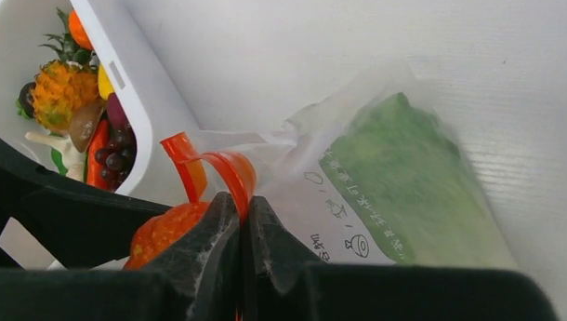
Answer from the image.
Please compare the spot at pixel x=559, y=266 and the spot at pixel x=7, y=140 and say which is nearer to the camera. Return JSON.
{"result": "spot at pixel x=559, y=266"}

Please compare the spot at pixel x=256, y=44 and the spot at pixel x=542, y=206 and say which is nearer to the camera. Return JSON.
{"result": "spot at pixel x=542, y=206"}

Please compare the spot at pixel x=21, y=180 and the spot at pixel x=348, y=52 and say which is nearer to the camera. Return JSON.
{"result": "spot at pixel x=21, y=180"}

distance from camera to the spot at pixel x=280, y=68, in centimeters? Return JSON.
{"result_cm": 45.4}

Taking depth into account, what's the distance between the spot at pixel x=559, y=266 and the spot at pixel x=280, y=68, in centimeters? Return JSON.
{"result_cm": 30.9}

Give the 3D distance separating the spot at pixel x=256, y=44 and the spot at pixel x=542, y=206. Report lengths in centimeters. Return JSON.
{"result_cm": 32.6}

